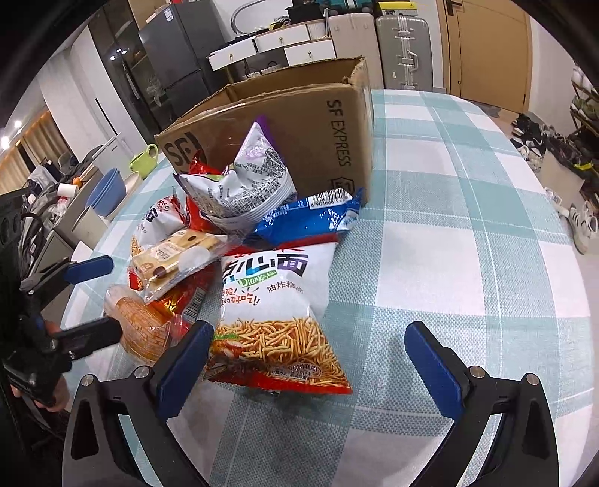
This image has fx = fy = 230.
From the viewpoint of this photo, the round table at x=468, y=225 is 16.2 centimeters away.
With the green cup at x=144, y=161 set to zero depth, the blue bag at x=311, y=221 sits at -50.7 centimeters.
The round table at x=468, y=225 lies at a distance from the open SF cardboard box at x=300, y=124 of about 15.9 centimeters.
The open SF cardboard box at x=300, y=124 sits 14.5 centimeters from the camera.
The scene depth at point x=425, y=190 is 19.4 centimeters.
